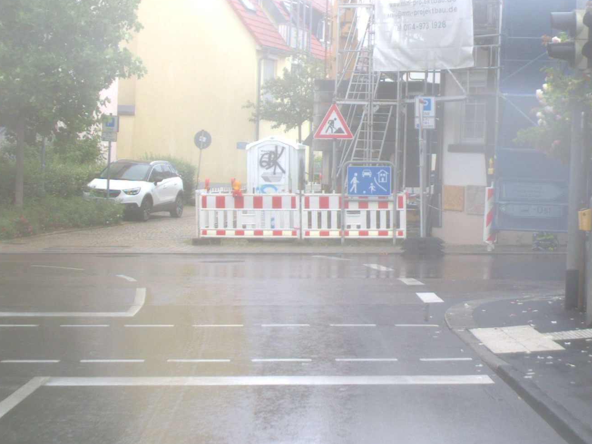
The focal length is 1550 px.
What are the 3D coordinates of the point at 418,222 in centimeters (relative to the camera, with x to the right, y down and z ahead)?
(274, 0, 3491)

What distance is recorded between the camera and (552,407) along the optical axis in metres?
10.1

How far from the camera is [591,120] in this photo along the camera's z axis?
52.9ft

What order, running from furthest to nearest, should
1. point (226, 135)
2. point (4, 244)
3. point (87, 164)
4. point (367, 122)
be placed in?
point (226, 135), point (87, 164), point (367, 122), point (4, 244)

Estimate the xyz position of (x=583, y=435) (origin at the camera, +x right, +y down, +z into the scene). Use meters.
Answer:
(1.64, 1.21, 8.84)

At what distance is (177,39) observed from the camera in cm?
5802

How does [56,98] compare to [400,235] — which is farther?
[56,98]

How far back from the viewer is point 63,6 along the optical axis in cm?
3529

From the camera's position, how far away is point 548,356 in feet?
42.6

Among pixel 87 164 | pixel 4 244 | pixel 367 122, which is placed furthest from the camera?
pixel 87 164

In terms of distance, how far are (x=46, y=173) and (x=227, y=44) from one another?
19.9m

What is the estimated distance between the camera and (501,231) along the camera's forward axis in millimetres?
29302

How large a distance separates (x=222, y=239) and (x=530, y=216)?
6.40 m

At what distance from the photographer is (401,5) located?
32029mm

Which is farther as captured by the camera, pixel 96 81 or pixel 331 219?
pixel 96 81

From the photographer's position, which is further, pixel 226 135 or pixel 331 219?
pixel 226 135

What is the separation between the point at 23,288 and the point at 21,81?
5591 millimetres

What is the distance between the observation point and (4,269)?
111 ft

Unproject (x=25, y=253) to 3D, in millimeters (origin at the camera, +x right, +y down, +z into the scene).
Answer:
(-5337, 620, 30830)

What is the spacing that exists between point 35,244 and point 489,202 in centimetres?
944

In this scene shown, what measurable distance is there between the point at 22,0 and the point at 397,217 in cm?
1002

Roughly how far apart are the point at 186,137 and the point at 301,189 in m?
25.7

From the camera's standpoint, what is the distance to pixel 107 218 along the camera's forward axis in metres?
38.1
